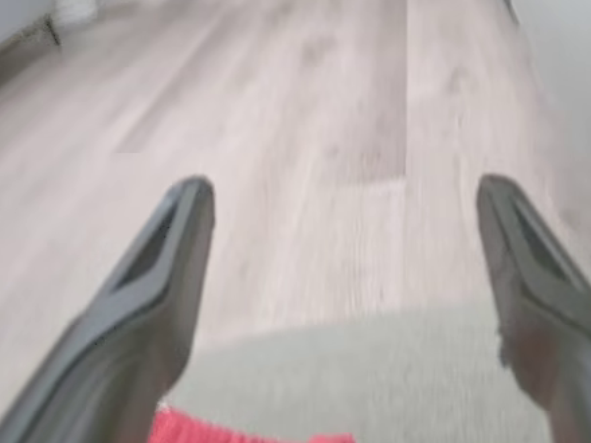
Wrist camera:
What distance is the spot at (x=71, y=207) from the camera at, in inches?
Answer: about 56.8in
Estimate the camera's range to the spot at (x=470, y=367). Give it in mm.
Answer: about 294mm
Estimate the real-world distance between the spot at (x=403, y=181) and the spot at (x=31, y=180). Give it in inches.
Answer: about 37.5in
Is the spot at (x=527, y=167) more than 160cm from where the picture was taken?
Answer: no
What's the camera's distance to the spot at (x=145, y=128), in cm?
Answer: about 170.5cm
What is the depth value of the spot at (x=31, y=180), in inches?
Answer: about 63.9in
